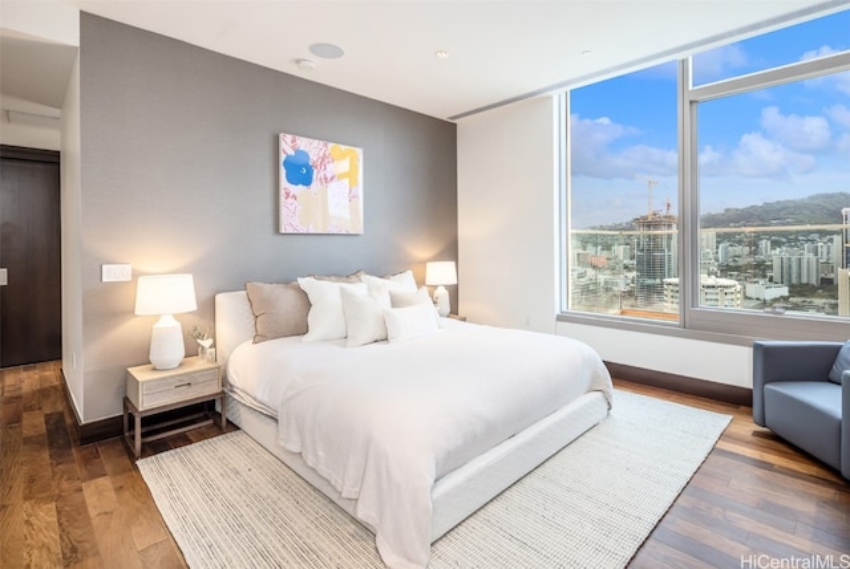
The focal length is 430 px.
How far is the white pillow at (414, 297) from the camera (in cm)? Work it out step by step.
Opposite edges: (390, 298), (430, 296)
Physical size ≈ 33.4 cm
Size in pixels = √((430 - 390)² + (298 - 296)²) = 40 px
Depth = focal length · physical size / size in pixels = 430 · 33.4 / 40 = 359.1 cm
